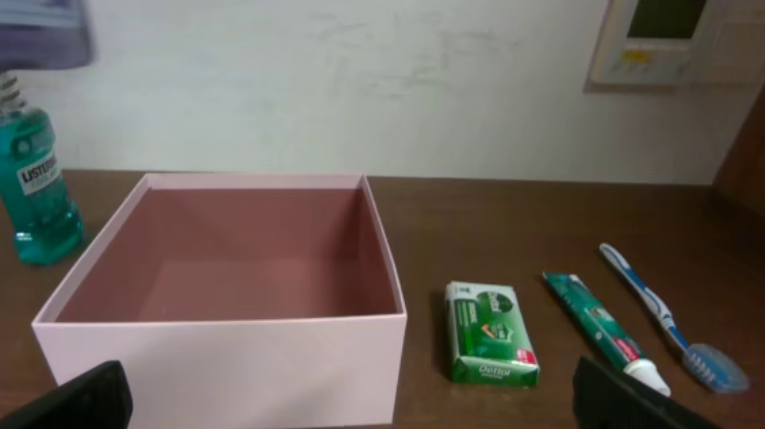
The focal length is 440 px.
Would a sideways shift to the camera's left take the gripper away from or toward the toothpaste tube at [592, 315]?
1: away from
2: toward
1: away from
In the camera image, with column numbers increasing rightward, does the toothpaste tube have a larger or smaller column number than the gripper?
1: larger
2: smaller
1: larger
